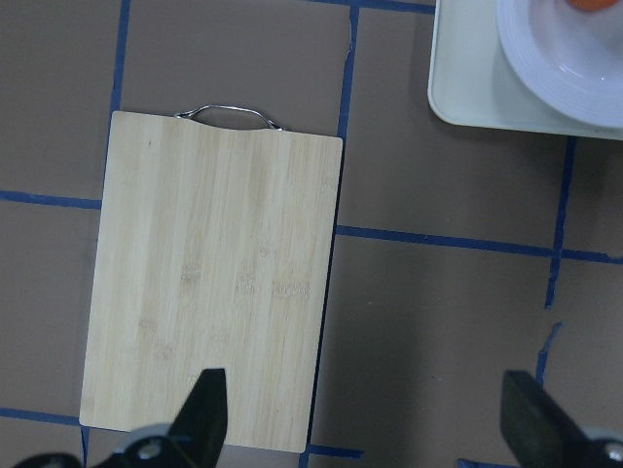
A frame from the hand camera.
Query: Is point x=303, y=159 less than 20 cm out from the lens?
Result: no
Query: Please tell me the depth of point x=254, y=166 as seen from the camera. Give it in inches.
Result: About 18.4 in.
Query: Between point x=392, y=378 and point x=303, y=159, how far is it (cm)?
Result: Just about 25.1 cm.
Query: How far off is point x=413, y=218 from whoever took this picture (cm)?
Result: Roughly 47.7 cm.
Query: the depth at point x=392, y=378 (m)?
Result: Looks like 0.481 m.
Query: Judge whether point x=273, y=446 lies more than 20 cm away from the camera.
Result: yes
